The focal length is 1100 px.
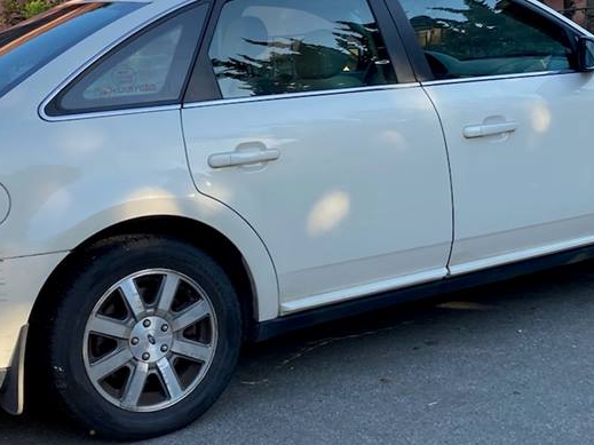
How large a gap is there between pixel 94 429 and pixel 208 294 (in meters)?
0.63

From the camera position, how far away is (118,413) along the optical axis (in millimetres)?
4042

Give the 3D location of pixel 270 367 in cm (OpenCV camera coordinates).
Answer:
(-11, 63, 483)

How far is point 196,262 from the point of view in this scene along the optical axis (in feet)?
13.5

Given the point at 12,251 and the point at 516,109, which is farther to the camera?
the point at 516,109

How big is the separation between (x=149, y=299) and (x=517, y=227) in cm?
172

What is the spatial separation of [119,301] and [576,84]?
2.36 metres

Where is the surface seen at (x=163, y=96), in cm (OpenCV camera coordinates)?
(-50, -48, 415)

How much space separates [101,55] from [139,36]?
0.17 meters

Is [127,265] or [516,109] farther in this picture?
[516,109]

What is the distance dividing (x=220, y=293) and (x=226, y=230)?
244 millimetres

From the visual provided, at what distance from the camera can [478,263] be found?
4793mm

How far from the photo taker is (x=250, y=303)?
4333mm

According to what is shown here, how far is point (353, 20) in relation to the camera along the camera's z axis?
15.1 ft

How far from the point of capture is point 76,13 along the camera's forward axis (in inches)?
184

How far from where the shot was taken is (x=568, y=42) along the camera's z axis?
509 centimetres

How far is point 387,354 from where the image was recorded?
16.0ft

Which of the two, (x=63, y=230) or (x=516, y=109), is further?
(x=516, y=109)

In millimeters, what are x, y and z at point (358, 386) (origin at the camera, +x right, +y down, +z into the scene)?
(255, 668, 4537)

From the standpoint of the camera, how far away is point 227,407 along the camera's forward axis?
4.41 m

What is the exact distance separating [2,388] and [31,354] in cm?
17
